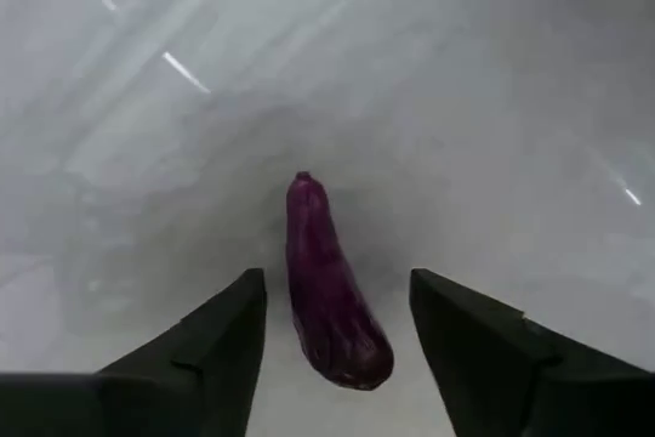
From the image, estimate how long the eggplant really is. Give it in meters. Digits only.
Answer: 0.046
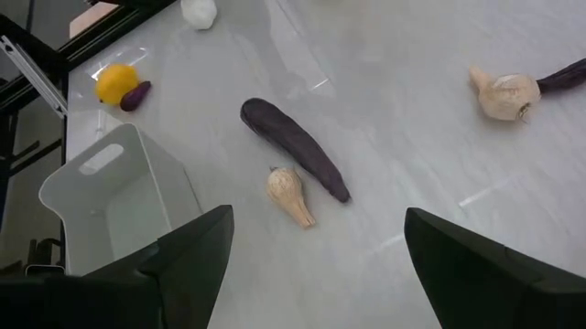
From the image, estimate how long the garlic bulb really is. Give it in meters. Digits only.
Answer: 0.059
